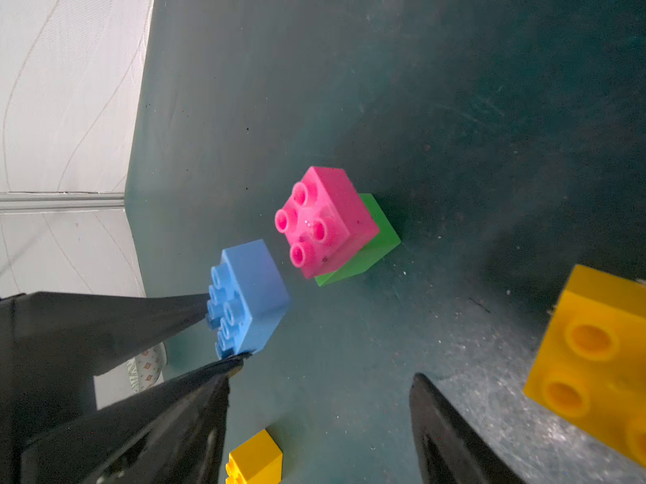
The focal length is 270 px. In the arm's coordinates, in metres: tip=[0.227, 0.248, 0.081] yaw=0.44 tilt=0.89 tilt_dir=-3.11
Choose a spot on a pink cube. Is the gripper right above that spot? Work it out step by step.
Pink cube: at (324, 220)
Going straight down, the gripper lands at: (417, 327)
Error right in the image: about -0.008 m
Error up in the image: about 0.056 m
Image right, in the arm's axes = (cos(yaw), sin(yaw)) = (cos(0.44), sin(0.44)) = (0.905, 0.426)
Image up, in the arm's axes = (-sin(yaw), cos(yaw)) = (-0.426, 0.905)
Move = error right * image right + error up * image up = -0.008 * (0.905, 0.426) + 0.056 * (-0.426, 0.905) = (-0.031, 0.047) m
Target = tip + move = (0.227, 0.248) + (-0.031, 0.047) = (0.196, 0.295) m
Length of the move = sqrt((-0.031)^2 + 0.047^2) = 0.056 m
Lined up (within 0.02 m)? 0.056 >= 0.02, so no
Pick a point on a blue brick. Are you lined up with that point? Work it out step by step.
Blue brick: at (249, 303)
Going straight down, the gripper lands at: (417, 327)
Error right in the image: about -0.039 m
Error up in the image: about 0.020 m
Image right, in the arm's axes = (cos(yaw), sin(yaw)) = (cos(0.44), sin(0.44)) = (0.905, 0.426)
Image up, in the arm's axes = (-sin(yaw), cos(yaw)) = (-0.426, 0.905)
Move = error right * image right + error up * image up = -0.039 * (0.905, 0.426) + 0.020 * (-0.426, 0.905) = (-0.044, 0.001) m
Target = tip + move = (0.227, 0.248) + (-0.044, 0.001) = (0.183, 0.249) m
Length of the move = sqrt((-0.044)^2 + 0.001^2) = 0.044 m
Lined up (within 0.02 m)? 0.044 >= 0.02, so no
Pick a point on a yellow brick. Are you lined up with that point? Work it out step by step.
Yellow brick: at (610, 375)
Going straight down, the gripper lands at: (417, 327)
Error right in the image: about 0.067 m
Error up in the image: about 0.025 m, after correcting for the viewing angle (in raw pixels, the point is below the landing spot)
Image right, in the arm's axes = (cos(yaw), sin(yaw)) = (cos(0.44), sin(0.44)) = (0.905, 0.426)
Image up, in the arm's axes = (-sin(yaw), cos(yaw)) = (-0.426, 0.905)
Move = error right * image right + error up * image up = 0.067 * (0.905, 0.426) + 0.025 * (-0.426, 0.905) = (0.050, 0.051) m
Target = tip + move = (0.227, 0.248) + (0.050, 0.051) = (0.277, 0.299) m
Length of the move = sqrt(0.050^2 + 0.051^2) = 0.071 m
Lined up (within 0.02 m)? 0.071 >= 0.02, so no
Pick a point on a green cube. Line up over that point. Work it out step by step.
Green cube: at (386, 240)
Going straight down, the gripper lands at: (417, 327)
Error right in the image: about -0.012 m
Error up in the image: about 0.043 m
Image right, in the arm's axes = (cos(yaw), sin(yaw)) = (cos(0.44), sin(0.44)) = (0.905, 0.426)
Image up, in the arm's axes = (-sin(yaw), cos(yaw)) = (-0.426, 0.905)
Move = error right * image right + error up * image up = -0.012 * (0.905, 0.426) + 0.043 * (-0.426, 0.905) = (-0.029, 0.034) m
Target = tip + move = (0.227, 0.248) + (-0.029, 0.034) = (0.198, 0.282) m
Length of the move = sqrt((-0.029)^2 + 0.034^2) = 0.045 m
Lined up to begin with (within 0.02 m)? 0.045 >= 0.02, so no
